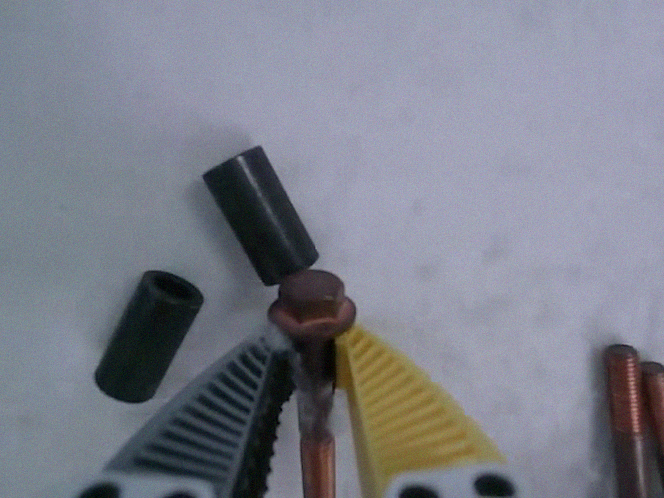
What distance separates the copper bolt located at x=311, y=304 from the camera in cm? Around 11.2 cm
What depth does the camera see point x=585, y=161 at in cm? Around 14.5 cm
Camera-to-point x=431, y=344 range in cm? Around 15.1 cm
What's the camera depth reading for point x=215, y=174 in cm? Around 12.3 cm
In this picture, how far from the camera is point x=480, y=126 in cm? Around 14.1 cm
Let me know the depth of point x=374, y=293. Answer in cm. Around 14.6 cm
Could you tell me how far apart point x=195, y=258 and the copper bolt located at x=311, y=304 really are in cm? Around 4.7 cm
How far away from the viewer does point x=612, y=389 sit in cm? Around 15.1 cm
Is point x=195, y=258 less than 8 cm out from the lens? Nope
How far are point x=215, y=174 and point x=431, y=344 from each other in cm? Around 8.5 cm
